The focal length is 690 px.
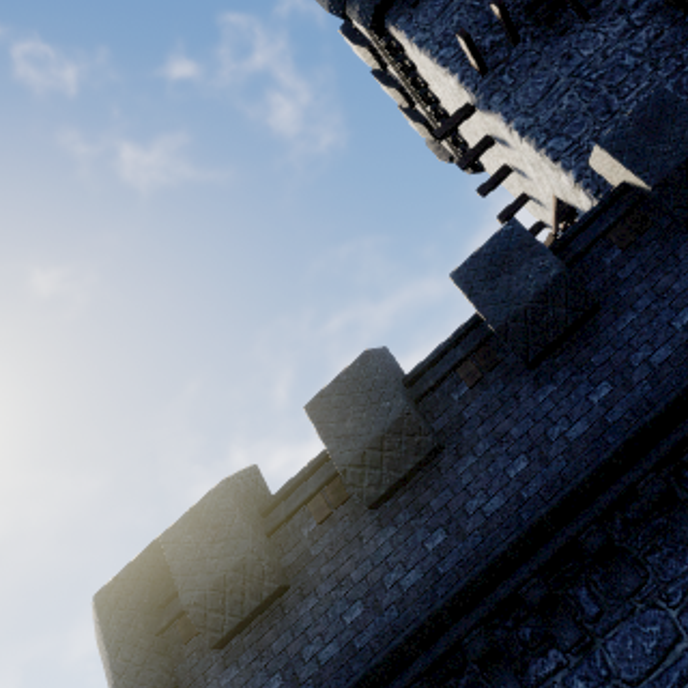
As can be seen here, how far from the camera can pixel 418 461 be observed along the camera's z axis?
1010 cm

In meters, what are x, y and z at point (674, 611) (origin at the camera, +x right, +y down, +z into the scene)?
(4.04, 3.15, 8.72)

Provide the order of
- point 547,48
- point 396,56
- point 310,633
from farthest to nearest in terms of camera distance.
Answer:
point 396,56, point 547,48, point 310,633

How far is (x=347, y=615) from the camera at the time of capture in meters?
10.3

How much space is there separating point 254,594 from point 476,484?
11.6ft

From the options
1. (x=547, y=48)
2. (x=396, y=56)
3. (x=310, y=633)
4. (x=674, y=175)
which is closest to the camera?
(x=674, y=175)

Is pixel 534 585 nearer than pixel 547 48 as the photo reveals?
Yes

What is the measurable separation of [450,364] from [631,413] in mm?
2651

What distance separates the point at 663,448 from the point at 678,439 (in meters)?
0.22

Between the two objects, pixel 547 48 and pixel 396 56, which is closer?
pixel 547 48

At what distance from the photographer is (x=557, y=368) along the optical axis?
9.68 meters

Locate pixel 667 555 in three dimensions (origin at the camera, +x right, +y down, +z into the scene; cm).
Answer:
(409, 257, 889)

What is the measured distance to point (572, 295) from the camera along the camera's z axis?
31.0ft

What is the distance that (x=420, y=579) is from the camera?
9.95 m

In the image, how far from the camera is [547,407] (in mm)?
9630

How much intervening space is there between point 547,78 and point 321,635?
45.2 feet

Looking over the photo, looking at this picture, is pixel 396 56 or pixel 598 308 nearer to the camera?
pixel 598 308

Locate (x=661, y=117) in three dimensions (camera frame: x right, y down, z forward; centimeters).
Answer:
(468, -331, 927)

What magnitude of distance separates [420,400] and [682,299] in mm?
4034

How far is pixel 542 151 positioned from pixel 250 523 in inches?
438

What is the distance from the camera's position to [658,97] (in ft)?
30.7

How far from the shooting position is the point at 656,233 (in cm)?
942

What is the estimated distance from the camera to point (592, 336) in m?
9.54
